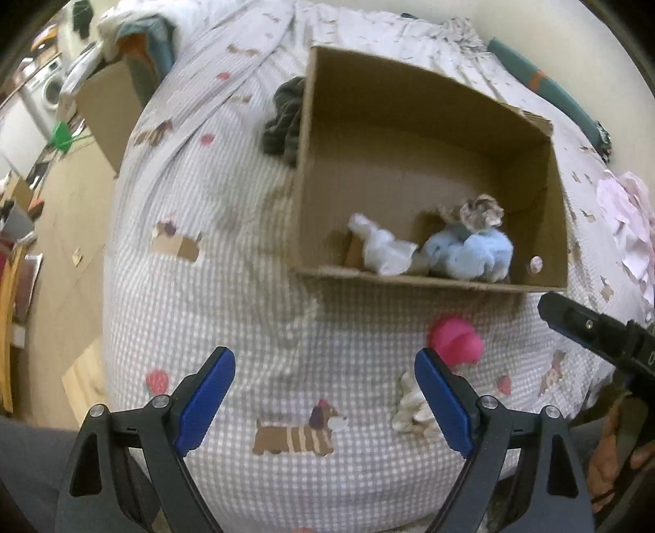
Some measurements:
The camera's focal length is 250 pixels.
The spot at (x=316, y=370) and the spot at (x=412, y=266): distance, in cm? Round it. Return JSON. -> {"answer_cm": 13}
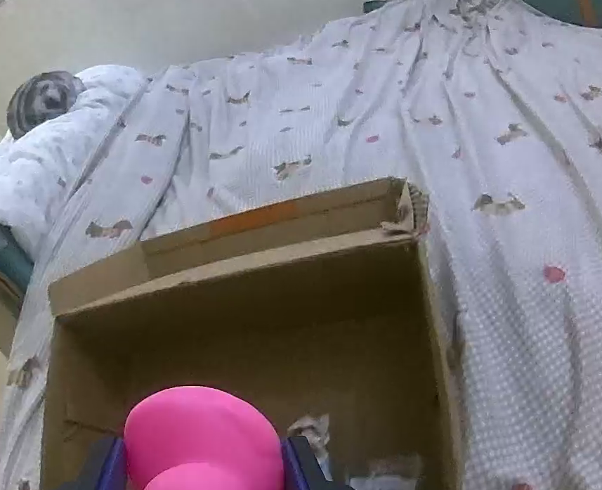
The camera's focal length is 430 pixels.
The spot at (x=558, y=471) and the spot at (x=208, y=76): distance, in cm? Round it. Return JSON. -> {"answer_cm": 124}
